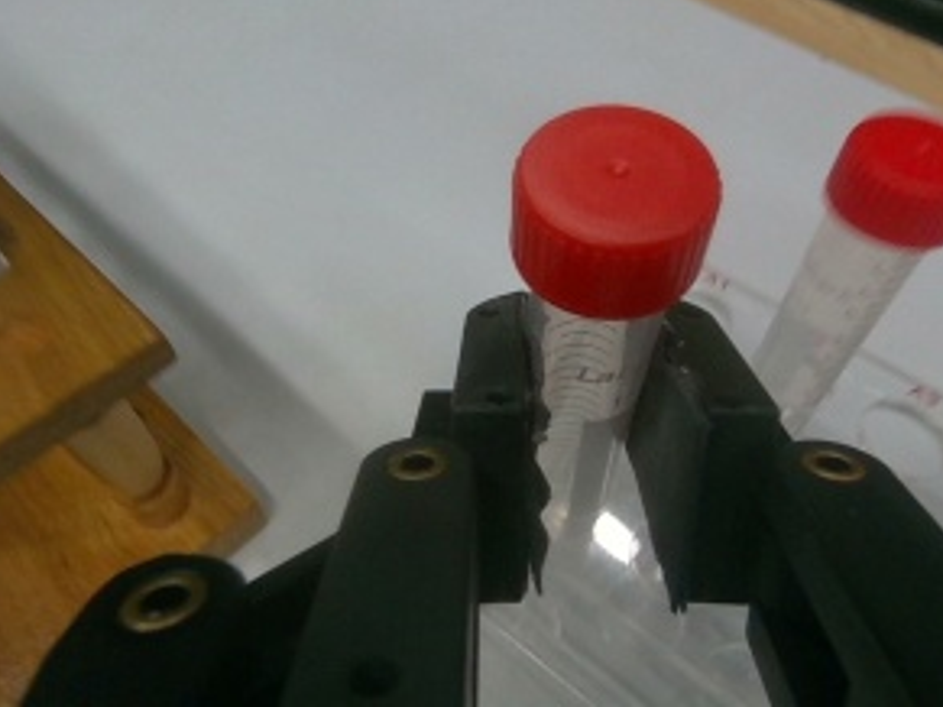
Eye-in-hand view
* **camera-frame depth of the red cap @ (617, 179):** 0.06 m.
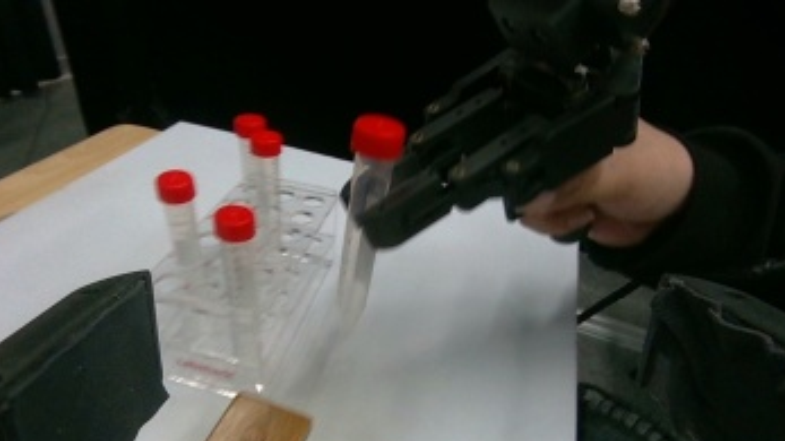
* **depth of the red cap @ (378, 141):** 0.20 m.
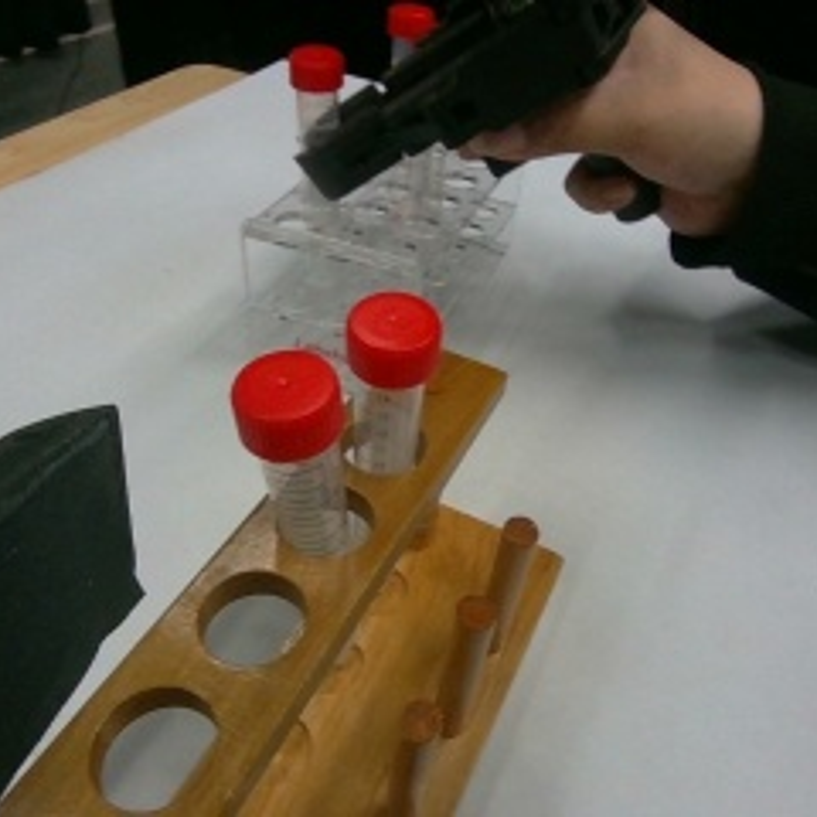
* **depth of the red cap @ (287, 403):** 0.14 m.
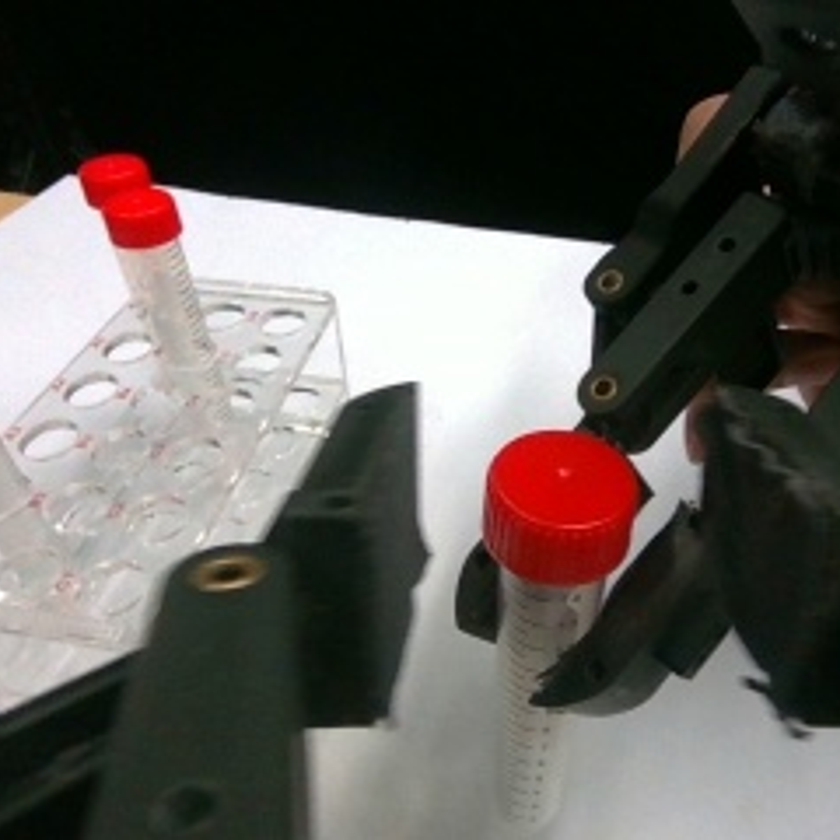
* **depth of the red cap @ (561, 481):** 0.10 m.
